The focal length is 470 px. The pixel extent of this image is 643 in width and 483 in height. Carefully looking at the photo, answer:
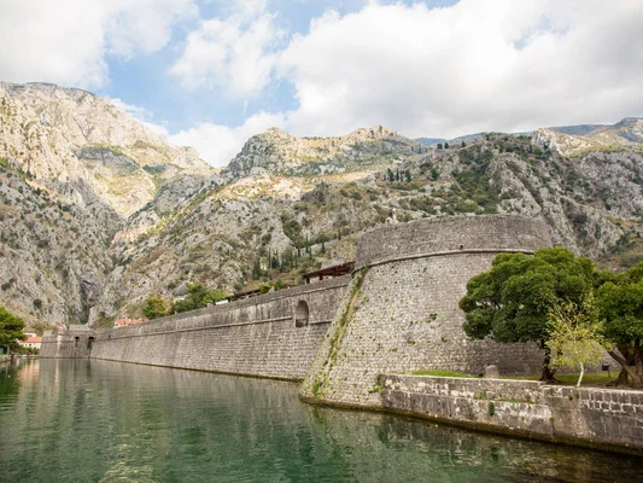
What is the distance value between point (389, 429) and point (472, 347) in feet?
18.9

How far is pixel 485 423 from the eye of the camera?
16005mm

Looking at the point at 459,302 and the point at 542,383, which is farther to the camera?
the point at 459,302

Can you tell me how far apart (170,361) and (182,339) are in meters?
3.75

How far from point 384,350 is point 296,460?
857 cm

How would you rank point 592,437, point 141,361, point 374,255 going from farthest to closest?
point 141,361 → point 374,255 → point 592,437

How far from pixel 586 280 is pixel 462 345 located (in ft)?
18.2

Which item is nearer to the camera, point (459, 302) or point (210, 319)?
point (459, 302)

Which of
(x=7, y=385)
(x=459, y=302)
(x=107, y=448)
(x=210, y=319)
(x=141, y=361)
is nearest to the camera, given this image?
(x=107, y=448)

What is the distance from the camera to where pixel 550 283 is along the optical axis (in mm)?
17255

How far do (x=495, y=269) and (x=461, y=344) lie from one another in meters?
3.64

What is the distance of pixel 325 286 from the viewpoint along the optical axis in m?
31.6

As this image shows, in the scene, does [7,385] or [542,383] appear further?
[7,385]

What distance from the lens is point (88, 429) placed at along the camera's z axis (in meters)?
19.6

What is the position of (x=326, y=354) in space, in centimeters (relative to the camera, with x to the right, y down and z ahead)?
(24, 584, 2443)

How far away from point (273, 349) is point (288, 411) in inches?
599

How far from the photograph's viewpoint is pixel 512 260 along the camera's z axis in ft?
64.0

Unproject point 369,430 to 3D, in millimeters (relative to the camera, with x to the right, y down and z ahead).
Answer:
(1741, 6849, 17170)

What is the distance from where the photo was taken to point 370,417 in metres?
19.3

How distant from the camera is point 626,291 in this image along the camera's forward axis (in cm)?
1544

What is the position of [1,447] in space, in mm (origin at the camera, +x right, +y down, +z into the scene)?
(-11111, 7155, 16149)

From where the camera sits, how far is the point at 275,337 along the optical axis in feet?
120

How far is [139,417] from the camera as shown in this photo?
22320 mm
